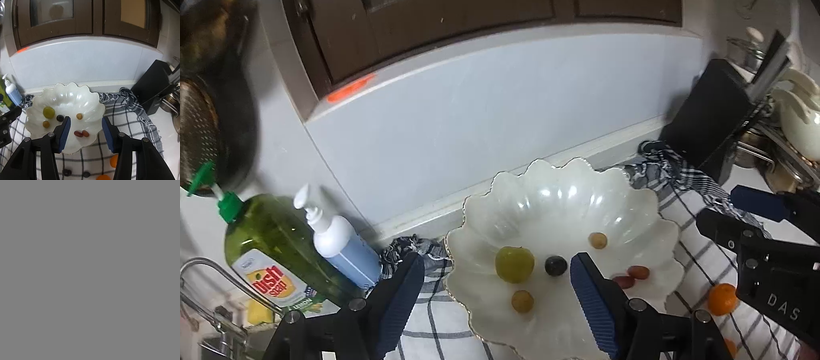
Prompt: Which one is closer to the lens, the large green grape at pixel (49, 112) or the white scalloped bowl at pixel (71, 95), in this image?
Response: large green grape

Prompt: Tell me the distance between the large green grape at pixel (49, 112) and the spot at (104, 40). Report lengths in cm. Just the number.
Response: 32.8

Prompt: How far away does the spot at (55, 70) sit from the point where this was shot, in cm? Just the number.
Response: 32.2

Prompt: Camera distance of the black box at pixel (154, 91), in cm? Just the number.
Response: 25.2

